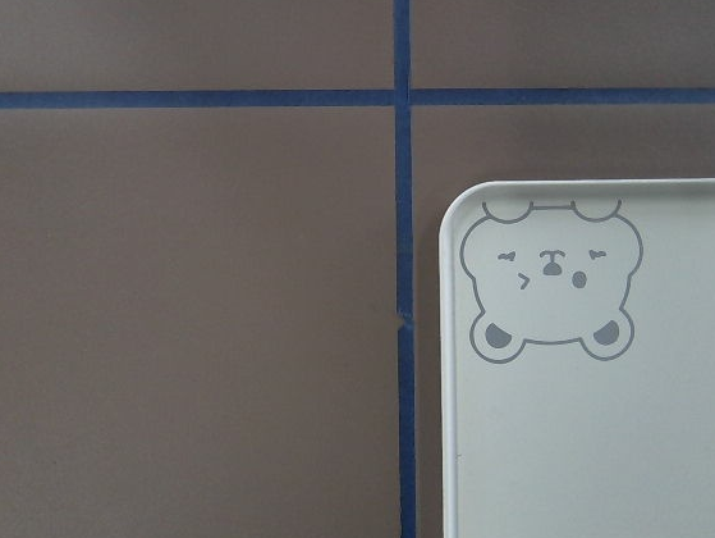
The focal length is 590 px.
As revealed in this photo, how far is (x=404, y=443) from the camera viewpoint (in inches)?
14.49

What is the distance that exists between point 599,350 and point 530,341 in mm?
44

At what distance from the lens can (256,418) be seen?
1.191 feet

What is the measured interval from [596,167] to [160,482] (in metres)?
0.329

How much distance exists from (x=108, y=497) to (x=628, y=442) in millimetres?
321

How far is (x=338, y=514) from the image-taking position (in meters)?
0.368

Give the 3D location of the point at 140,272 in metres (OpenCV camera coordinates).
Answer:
(-0.131, 0.002, 0.355)

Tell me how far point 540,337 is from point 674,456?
11.4 centimetres

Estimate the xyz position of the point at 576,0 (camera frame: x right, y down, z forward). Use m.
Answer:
(0.133, -0.164, 0.364)

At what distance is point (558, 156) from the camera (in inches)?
14.45

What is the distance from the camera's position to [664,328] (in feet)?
1.224

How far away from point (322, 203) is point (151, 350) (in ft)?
0.448

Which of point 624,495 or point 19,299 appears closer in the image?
point 19,299

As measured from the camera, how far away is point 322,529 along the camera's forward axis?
0.368 m

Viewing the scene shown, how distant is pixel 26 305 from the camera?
0.352 m

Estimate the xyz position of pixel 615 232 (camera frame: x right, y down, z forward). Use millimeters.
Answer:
(159, -22, 369)

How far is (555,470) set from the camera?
371 millimetres

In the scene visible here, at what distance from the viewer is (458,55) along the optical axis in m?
0.361

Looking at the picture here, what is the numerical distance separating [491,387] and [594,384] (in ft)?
0.209
